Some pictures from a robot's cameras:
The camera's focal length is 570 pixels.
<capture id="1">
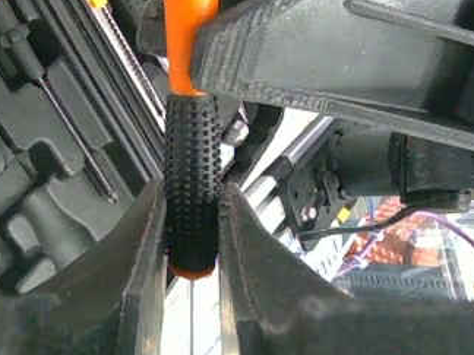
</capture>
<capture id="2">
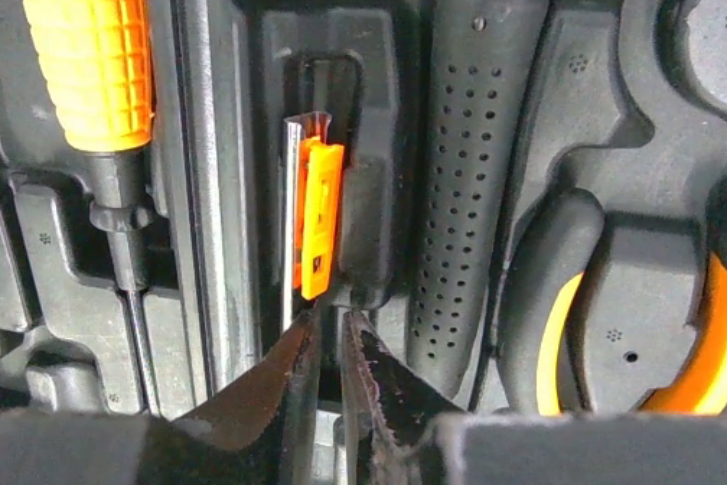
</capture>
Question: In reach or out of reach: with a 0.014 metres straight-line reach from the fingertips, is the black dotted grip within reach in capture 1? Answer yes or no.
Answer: no

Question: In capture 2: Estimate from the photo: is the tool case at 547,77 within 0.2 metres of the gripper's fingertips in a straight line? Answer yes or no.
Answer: yes

